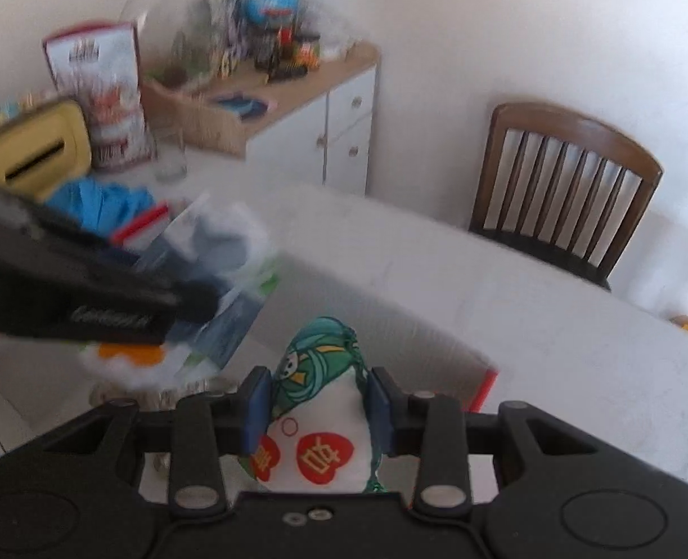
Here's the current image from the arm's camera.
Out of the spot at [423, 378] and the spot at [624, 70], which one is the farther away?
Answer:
spot at [624, 70]
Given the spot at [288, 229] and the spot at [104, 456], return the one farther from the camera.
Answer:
spot at [288, 229]
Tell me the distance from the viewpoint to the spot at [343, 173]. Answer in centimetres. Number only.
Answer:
104.9
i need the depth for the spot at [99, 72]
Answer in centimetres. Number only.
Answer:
46.0
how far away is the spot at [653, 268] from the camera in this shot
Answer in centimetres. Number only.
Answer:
99.8
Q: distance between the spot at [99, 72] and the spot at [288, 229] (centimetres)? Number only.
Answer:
35.9
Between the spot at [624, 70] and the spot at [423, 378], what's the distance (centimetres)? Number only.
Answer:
96.7
